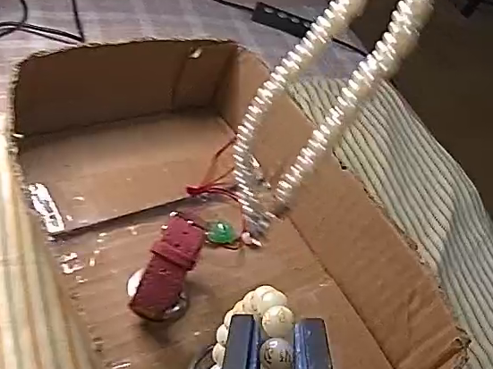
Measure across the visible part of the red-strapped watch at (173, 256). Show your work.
Actual span ≈ 5.1 cm
Opposite edges: (143, 317), (191, 221)
Span in the image = √((191 − 143)² + (317 − 221)²) = 107 px
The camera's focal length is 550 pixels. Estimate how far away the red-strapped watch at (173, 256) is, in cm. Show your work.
Distance = focal length × actual span / span in the image = 550 × 5.1 / 107 = 26.2 cm
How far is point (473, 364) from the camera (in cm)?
34.9
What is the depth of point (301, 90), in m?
0.47
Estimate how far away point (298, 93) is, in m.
0.46
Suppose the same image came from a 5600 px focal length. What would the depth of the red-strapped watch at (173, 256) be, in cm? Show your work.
Distance = focal length × actual span / span in the image = 5600 × 5.1 / 107 = 266.9 cm
